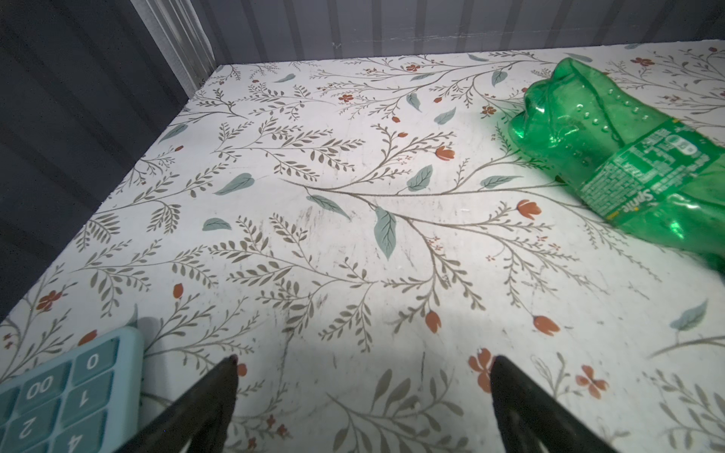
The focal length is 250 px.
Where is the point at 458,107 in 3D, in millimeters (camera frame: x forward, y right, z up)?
(248, 93, 109)

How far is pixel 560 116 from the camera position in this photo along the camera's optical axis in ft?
0.556

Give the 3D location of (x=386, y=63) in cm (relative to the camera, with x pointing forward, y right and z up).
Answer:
(31.0, 2.9, 18.6)

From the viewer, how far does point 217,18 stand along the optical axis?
0.348 m

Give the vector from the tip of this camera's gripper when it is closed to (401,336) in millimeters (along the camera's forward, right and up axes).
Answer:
(40, 21, -3)

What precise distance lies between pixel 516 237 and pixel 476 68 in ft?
0.703

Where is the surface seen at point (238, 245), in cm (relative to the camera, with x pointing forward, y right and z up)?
(17.5, -8.6, -1.3)

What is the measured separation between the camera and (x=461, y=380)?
0.397 ft

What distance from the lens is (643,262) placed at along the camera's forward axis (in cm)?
14.7

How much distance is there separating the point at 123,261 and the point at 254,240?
3.55 inches

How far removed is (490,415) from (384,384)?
0.156 ft

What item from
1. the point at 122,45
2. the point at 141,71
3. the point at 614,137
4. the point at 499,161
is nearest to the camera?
the point at 614,137

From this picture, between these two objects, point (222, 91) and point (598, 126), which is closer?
point (598, 126)

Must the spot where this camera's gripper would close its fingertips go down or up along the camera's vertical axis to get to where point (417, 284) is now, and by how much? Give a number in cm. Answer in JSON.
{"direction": "up", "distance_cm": 1.9}

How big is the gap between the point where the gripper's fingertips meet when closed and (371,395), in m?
0.036

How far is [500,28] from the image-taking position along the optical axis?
328 millimetres

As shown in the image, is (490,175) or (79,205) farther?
(79,205)

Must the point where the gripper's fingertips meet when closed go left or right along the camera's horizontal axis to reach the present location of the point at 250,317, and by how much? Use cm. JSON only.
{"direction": "left", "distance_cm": 6.3}

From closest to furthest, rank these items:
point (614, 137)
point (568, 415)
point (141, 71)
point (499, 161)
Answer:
point (568, 415), point (614, 137), point (499, 161), point (141, 71)

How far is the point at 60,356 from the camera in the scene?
12.4 centimetres

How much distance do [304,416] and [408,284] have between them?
0.264ft

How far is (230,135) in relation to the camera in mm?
250

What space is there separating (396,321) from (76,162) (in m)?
0.337

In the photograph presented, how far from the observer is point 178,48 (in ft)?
1.151

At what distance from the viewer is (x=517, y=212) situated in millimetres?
174

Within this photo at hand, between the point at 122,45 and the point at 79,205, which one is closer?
the point at 79,205

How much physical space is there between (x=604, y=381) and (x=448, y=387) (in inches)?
2.77
